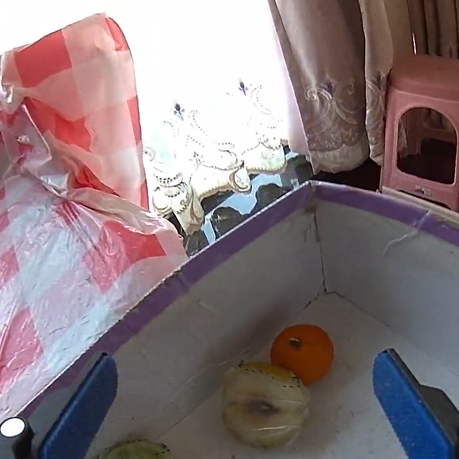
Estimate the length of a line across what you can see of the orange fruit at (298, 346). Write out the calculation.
Real span ≈ 4.3 cm
Edges: (278, 334), (330, 367)
Apparent span = sqrt((330 - 278)^2 + (367 - 334)^2) = 62 px
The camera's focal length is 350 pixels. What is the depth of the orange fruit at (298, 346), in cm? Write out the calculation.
Distance = focal length * real span / apparent span = 350 * 4.3 / 62 = 24.3 cm
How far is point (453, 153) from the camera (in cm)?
114.9
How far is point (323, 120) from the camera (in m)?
0.965
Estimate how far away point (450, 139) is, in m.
1.151
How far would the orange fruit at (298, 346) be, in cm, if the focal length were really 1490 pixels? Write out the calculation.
Distance = focal length * real span / apparent span = 1490 * 4.3 / 62 = 103.3 cm
